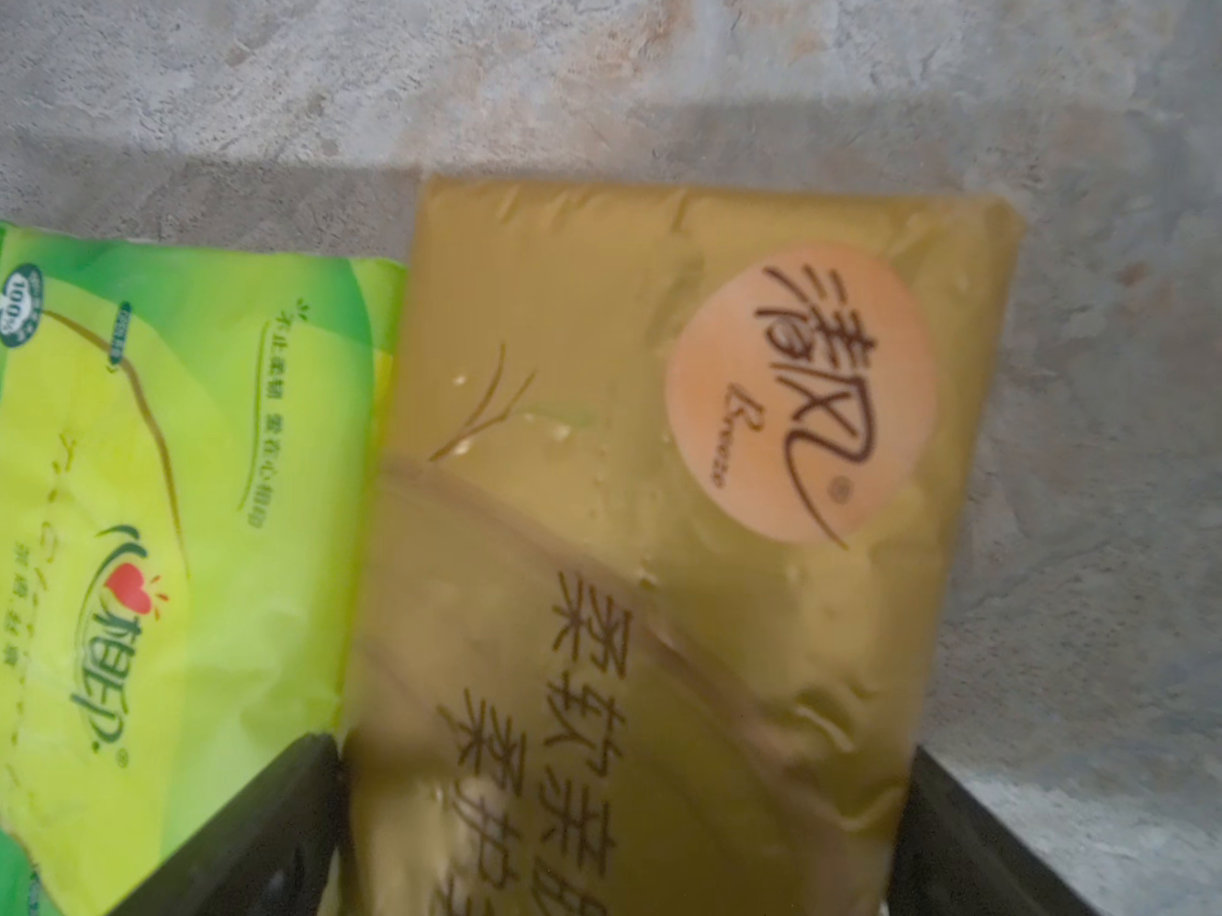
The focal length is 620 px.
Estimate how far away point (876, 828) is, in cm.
7.3
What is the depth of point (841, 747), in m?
0.071
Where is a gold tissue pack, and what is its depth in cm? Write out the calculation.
Location: (692, 374)
Endpoints: (372, 519), (940, 602)
Size in the image = √((940 − 372)² + (602 − 519)²) = 574 px
True size ≈ 7.7 cm
Distance from the camera = focal length × true size ÷ size in the image = 620 × 7.7 ÷ 574 = 8.3 cm
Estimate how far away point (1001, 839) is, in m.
0.071
